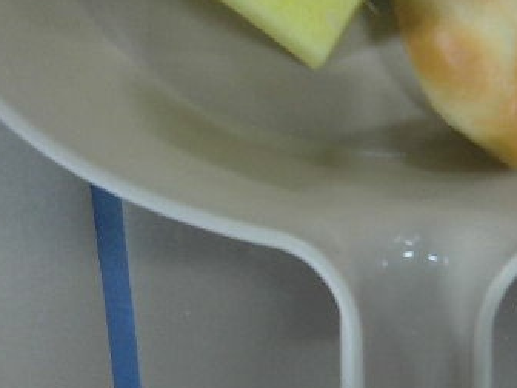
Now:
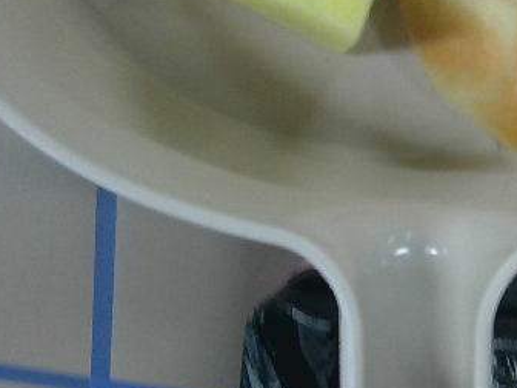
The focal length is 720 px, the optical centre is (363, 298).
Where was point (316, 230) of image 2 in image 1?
moved
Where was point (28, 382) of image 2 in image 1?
out of view
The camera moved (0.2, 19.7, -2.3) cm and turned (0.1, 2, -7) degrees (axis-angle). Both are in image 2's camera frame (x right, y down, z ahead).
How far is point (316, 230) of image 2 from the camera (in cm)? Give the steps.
In image 1: it moved, so can't triangulate
Depth ≈ 14.3 cm
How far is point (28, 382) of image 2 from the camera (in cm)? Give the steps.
In image 1: out of view, so can't triangulate
Depth ≈ 35.5 cm
